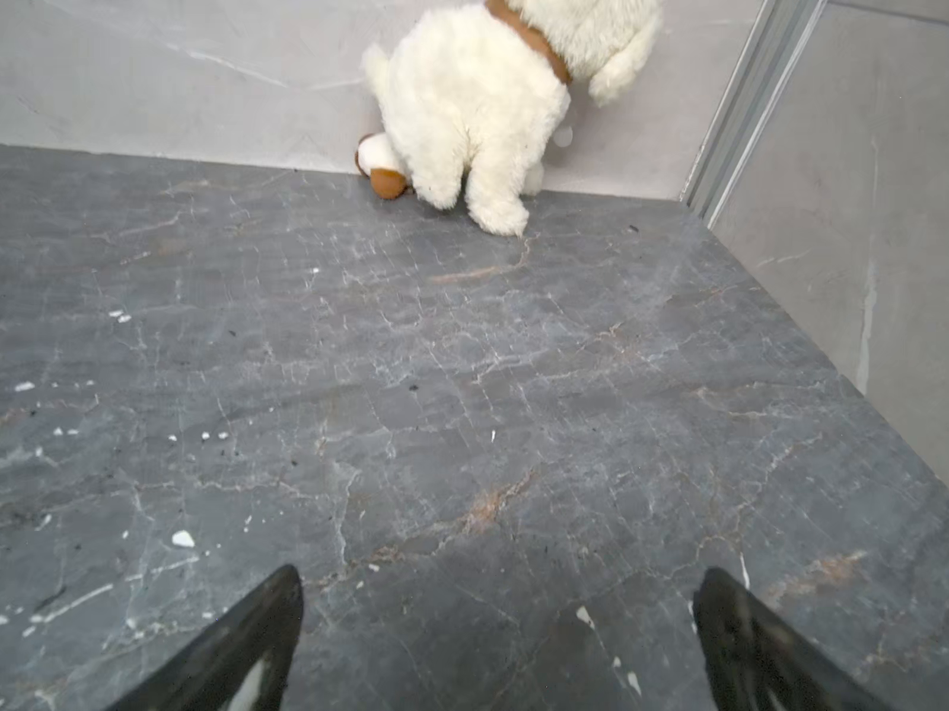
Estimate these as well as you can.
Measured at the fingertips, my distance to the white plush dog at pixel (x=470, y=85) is 12 in.
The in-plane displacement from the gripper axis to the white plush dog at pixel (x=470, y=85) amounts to 1 in left and 5 in up.
